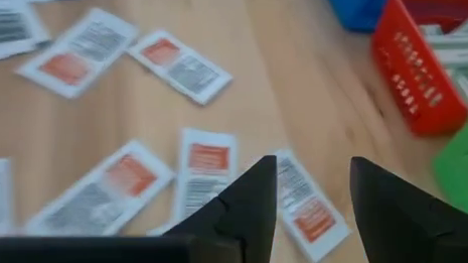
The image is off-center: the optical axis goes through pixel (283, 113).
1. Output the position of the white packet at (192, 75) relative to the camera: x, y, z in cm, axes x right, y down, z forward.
[-5.9, -2.4, 21.4]
